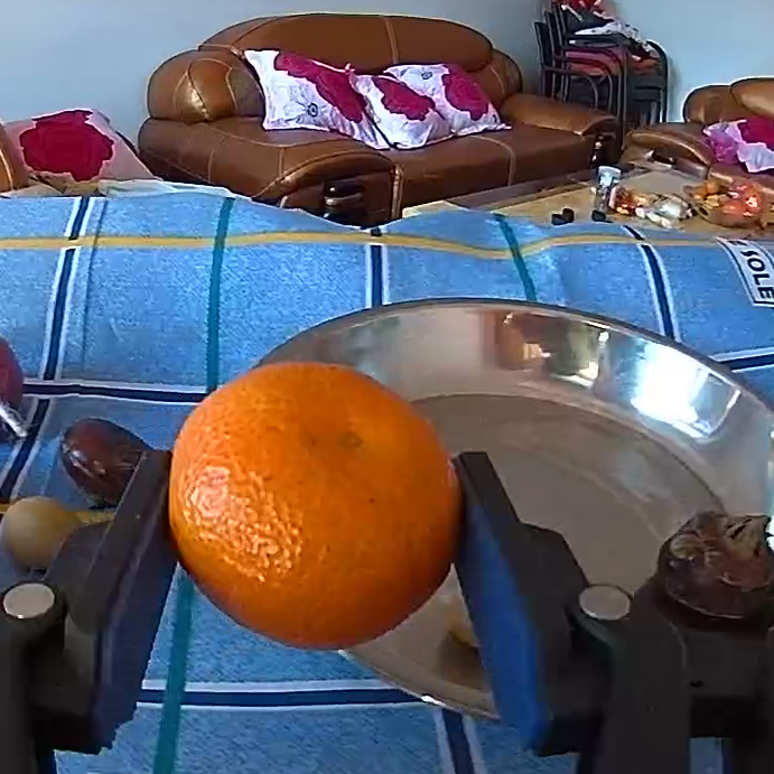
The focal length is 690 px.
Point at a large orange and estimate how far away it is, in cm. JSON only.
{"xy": [311, 487], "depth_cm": 9.3}
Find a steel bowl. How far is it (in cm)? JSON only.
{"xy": [611, 431], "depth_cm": 29.0}
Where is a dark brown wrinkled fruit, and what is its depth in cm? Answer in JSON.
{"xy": [100, 451], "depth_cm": 23.2}
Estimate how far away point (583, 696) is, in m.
0.061
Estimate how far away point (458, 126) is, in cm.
277.9
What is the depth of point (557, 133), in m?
3.085
